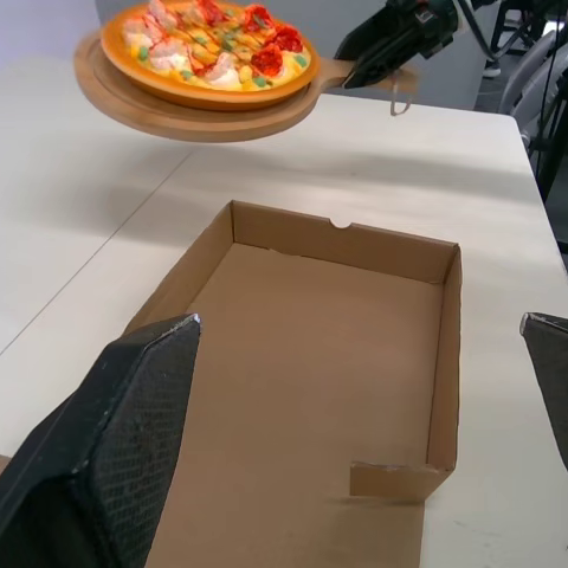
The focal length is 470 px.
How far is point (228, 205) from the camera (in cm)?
37.0
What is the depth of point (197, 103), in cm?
31.9
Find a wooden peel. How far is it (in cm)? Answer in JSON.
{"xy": [103, 83], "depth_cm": 32.4}
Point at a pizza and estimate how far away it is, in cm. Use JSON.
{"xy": [206, 44], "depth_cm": 34.5}
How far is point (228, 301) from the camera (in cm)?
35.1
